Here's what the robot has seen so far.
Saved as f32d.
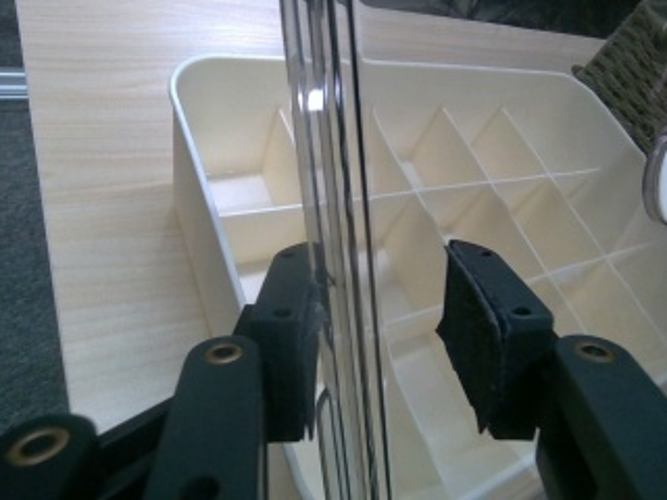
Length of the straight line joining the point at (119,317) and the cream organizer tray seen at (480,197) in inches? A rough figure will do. ~8 inches
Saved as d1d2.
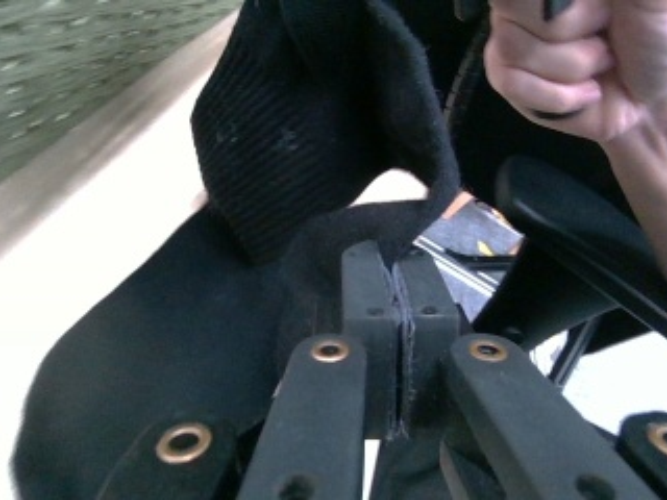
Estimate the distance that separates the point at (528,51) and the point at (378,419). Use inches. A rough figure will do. ~6 inches
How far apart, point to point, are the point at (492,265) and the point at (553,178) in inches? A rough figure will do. ~41 inches
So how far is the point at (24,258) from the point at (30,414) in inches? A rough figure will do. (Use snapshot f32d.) ~11 inches
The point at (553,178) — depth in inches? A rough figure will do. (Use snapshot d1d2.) ~14 inches
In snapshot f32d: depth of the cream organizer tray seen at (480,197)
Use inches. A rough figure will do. ~11 inches
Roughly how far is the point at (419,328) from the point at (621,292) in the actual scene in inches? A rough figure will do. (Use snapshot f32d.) ~5 inches
